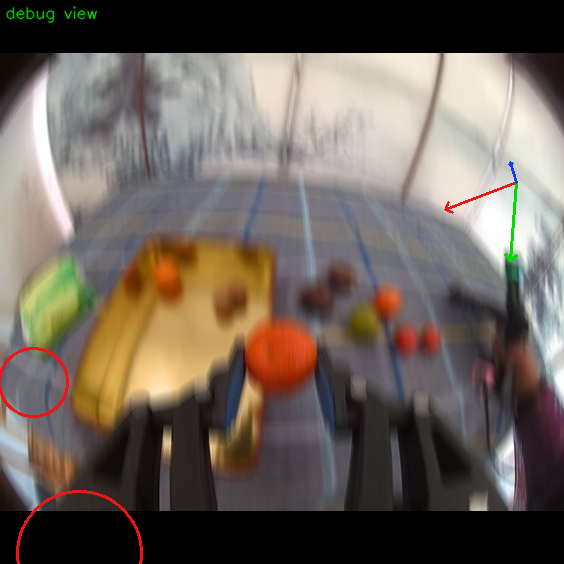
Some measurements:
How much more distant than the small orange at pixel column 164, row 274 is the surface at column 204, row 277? 4.3 cm
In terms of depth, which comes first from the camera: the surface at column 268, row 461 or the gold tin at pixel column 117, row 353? The surface at column 268, row 461
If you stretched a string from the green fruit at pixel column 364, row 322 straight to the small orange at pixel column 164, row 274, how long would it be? 24.4 cm
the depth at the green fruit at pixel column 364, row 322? 23.1 cm
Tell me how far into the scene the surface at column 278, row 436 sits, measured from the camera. 16.9 cm
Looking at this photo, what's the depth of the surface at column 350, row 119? 53.1 cm
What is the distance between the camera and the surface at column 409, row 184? 68.8 cm
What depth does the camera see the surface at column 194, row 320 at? 24.0 cm
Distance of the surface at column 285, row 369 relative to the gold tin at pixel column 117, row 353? 21.8 cm
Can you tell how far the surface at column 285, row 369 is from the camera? 9.2 cm
